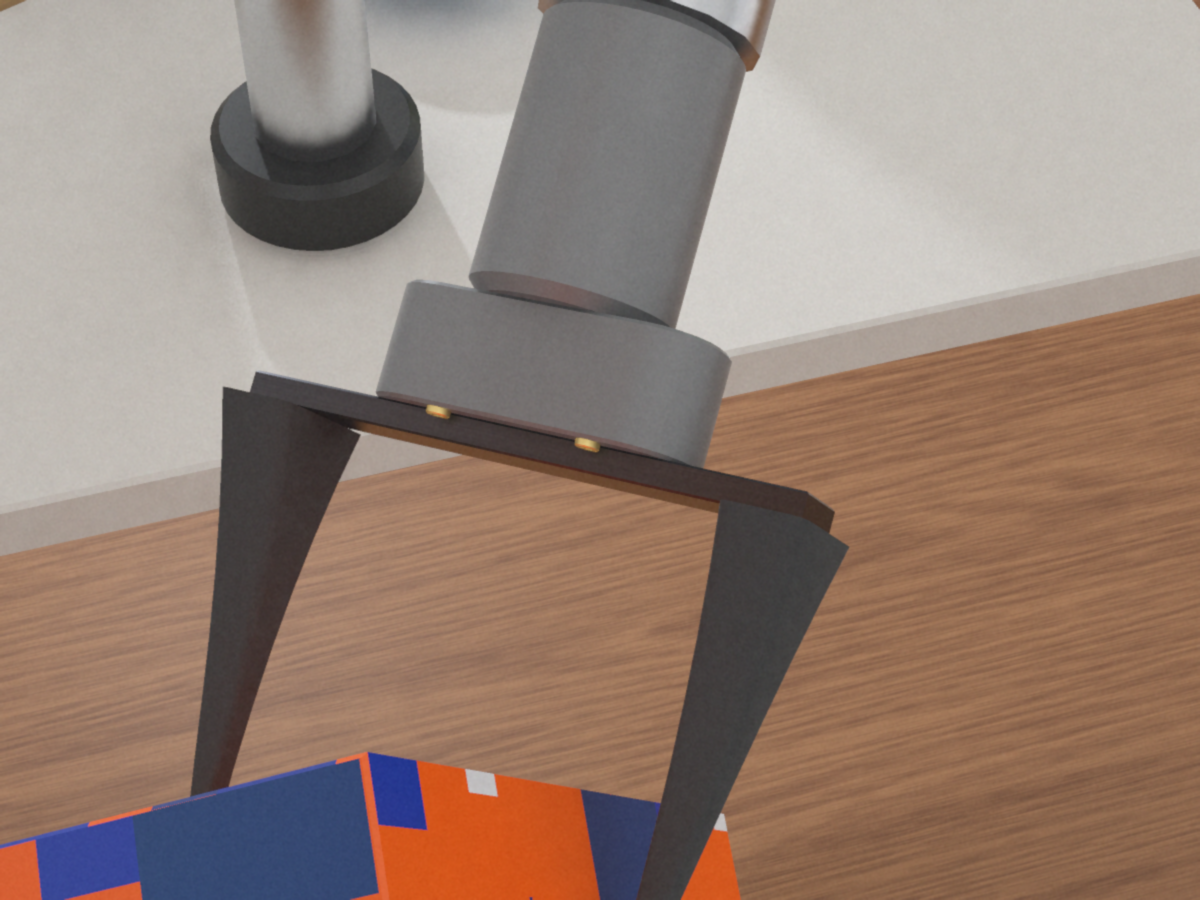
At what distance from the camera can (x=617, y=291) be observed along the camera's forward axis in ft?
1.385

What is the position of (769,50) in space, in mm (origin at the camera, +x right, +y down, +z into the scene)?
(73, -172, 926)

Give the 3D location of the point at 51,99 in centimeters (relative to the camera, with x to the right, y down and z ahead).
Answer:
(-23.1, -14.7, 90.3)

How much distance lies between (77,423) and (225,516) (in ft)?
1.169

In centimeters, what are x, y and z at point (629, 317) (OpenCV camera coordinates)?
(0.6, -2.6, 42.6)

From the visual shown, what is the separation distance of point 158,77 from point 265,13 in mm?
153

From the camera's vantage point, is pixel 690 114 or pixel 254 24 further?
pixel 254 24

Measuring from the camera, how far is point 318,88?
801 millimetres

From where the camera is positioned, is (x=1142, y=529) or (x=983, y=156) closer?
(x=983, y=156)

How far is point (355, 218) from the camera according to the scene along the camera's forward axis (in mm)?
832

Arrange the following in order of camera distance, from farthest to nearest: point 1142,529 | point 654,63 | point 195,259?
1. point 1142,529
2. point 195,259
3. point 654,63

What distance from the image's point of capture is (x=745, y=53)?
0.445 metres

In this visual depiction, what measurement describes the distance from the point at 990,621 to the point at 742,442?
241 mm

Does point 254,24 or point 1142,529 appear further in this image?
point 1142,529

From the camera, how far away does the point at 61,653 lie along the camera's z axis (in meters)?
1.527

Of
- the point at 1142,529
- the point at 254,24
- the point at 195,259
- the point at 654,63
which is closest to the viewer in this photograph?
the point at 654,63

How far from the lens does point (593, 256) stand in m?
0.421

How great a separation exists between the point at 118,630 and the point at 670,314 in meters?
1.174

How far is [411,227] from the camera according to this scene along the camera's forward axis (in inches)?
33.64

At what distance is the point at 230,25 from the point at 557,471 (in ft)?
1.823

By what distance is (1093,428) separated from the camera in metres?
1.668

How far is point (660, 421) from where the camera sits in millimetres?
416

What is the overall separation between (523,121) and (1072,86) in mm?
531
